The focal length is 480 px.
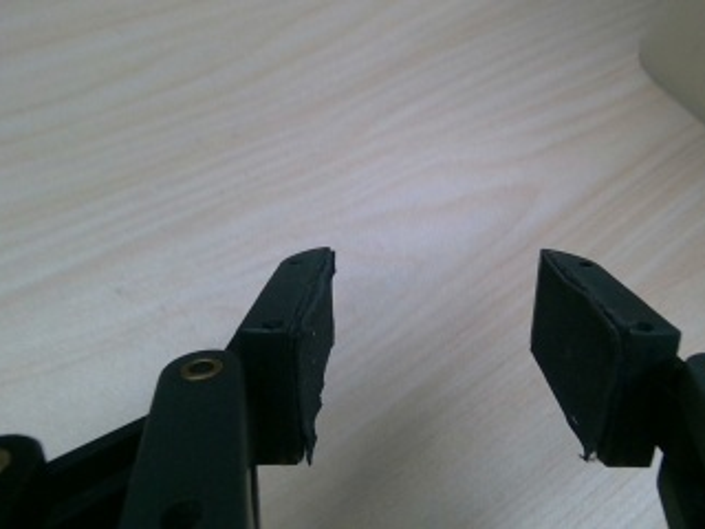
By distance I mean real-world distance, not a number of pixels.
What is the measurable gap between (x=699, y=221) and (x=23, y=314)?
0.23m

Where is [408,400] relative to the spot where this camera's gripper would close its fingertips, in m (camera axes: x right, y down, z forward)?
(-0.003, 0.032, 0.027)

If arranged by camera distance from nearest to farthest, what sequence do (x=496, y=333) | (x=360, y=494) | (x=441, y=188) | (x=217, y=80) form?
(x=360, y=494) < (x=496, y=333) < (x=441, y=188) < (x=217, y=80)

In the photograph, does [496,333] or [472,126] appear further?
[472,126]

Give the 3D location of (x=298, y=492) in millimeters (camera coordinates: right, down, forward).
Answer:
(-14, 60, 128)

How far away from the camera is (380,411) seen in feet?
0.45

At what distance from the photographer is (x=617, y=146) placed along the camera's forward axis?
18.8 centimetres

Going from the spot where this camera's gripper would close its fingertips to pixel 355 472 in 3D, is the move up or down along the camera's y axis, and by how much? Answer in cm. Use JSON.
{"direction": "down", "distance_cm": 4.9}

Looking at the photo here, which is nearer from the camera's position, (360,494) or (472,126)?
(360,494)

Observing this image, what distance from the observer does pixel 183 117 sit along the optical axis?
19.3cm

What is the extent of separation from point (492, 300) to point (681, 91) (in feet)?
0.46

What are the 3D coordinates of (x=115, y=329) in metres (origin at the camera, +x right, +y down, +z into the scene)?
(-0.071, 0.020, 0.150)

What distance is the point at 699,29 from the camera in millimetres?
181

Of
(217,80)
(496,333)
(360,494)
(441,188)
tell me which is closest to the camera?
(360,494)

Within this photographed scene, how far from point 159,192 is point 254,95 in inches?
2.24

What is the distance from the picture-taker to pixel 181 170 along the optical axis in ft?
0.59

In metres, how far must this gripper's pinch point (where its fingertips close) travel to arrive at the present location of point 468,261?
0.05

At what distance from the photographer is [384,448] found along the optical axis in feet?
0.44

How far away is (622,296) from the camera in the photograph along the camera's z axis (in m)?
0.08

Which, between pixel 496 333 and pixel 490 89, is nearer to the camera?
pixel 496 333

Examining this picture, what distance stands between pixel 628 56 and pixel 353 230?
0.17 metres

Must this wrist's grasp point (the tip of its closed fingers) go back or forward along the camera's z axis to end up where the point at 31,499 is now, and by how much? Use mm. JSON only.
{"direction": "back", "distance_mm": 56}

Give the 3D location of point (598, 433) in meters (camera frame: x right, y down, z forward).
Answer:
(0.040, 0.027, 0.074)

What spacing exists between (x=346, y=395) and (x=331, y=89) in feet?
0.42

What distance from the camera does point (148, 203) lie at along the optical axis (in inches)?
6.79

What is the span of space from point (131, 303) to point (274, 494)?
73 millimetres

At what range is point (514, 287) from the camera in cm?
15.6
